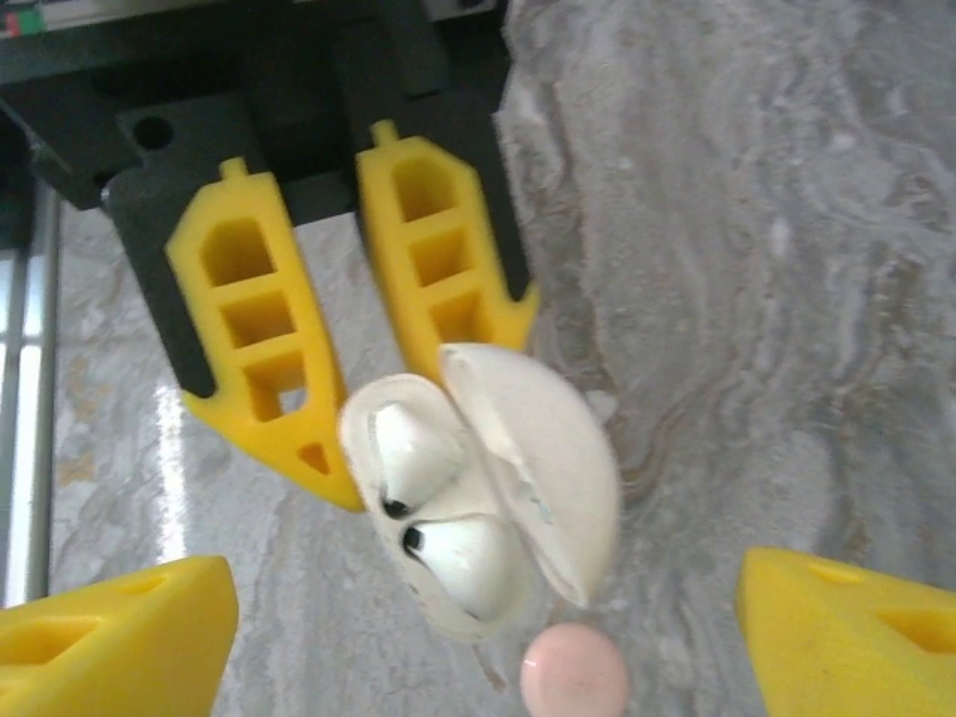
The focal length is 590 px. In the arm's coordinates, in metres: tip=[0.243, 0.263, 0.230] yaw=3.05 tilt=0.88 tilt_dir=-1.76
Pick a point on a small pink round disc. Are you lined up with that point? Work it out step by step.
Small pink round disc: pixel (575, 672)
Where the gripper would land, going straight down: (486, 580)
Error right in the image ≈ 0.063 m
Error up in the image ≈ -0.025 m
Image right, in the arm's axes = (cos(yaw), sin(yaw)) = (cos(3.05), sin(3.05)) = (-0.996, 0.091)
Image up, in the arm's axes = (-sin(yaw), cos(yaw)) = (-0.091, -0.996)
Move = error right · image right + error up · image up = 0.063 · (-0.996, 0.091) + (-0.025) · (-0.091, -0.996) = (-0.060, 0.031) m
Goal = tip + move = (0.243, 0.263) + (-0.060, 0.031) = (0.183, 0.294) m
Length of the move = √((-0.060)² + 0.031²) = 0.068 m
Lined up (within 0.02 m)? 0.068 ≥ 0.02, so no
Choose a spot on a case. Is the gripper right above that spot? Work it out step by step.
Case: pixel (448, 516)
Where the gripper would land, going straight down: (486, 580)
Error right in the image ≈ -0.006 m
Error up in the image ≈ 0.010 m
Image right, in the arm's axes = (cos(yaw), sin(yaw)) = (cos(3.05), sin(3.05)) = (-0.996, 0.091)
Image up, in the arm's axes = (-sin(yaw), cos(yaw)) = (-0.091, -0.996)
Move = error right · image right + error up · image up = -0.006 · (-0.996, 0.091) + 0.010 · (-0.091, -0.996) = (0.005, -0.011) m
Goal = tip + move = (0.243, 0.263) + (0.005, -0.011) = (0.248, 0.252) m
Length of the move = √(0.005² + (-0.011)²) = 0.012 m
Lined up (within 0.02 m)? 0.012 < 0.02, so yes
